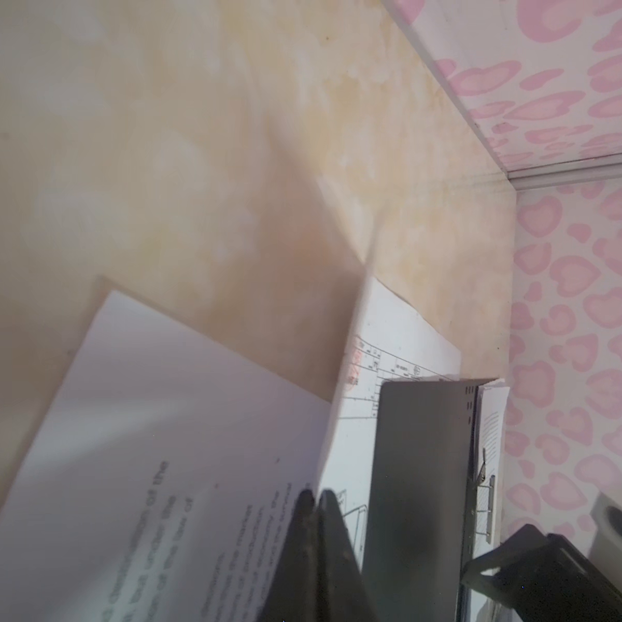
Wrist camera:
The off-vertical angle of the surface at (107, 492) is 90 deg.
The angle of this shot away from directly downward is 54 deg.
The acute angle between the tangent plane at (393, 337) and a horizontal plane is 0 deg.
